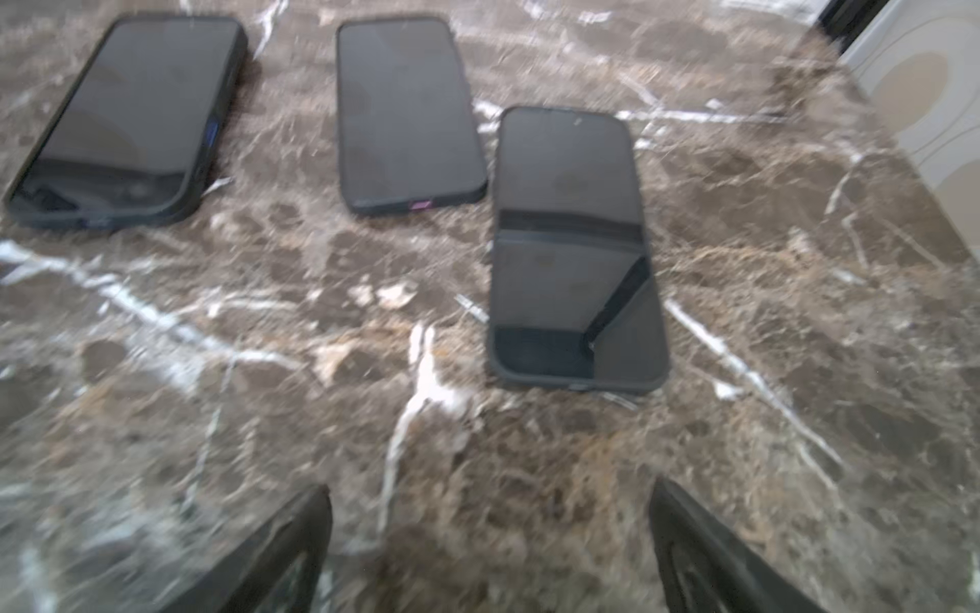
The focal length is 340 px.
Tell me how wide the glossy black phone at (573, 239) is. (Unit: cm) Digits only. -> 7.1
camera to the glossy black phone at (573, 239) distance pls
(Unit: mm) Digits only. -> 157
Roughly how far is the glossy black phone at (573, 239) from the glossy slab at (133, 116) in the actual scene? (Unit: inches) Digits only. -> 9.3
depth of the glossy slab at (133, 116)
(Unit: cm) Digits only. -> 18.1
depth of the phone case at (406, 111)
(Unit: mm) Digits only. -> 190
